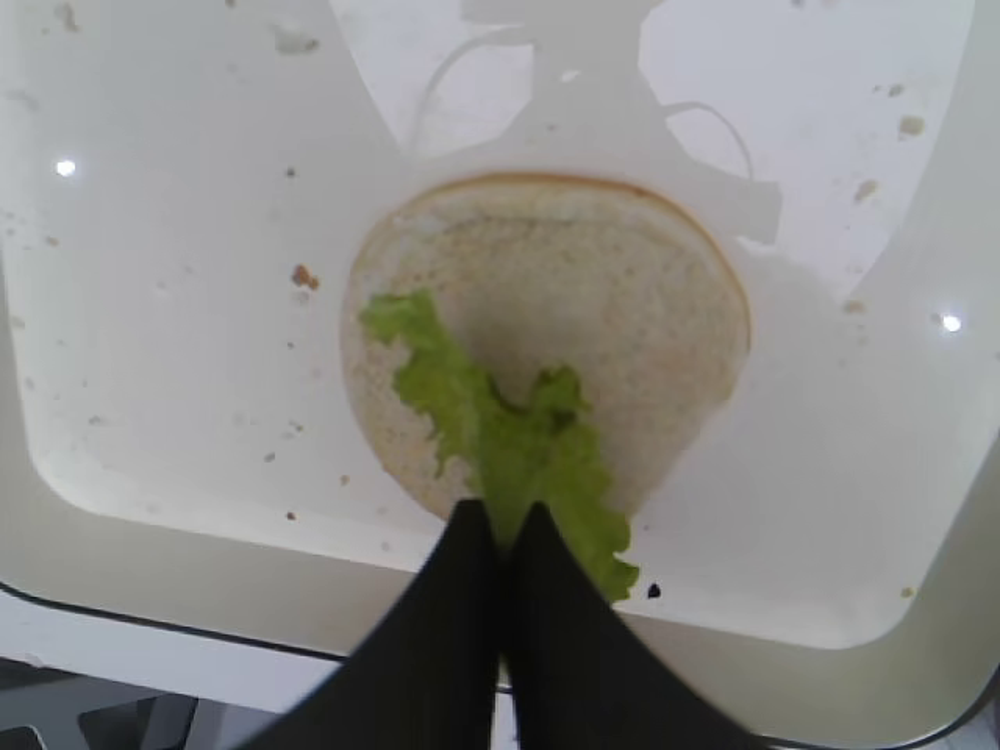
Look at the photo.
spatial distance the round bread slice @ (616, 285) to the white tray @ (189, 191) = 3.7 inches
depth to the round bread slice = 6.2 inches
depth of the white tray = 6.6 inches
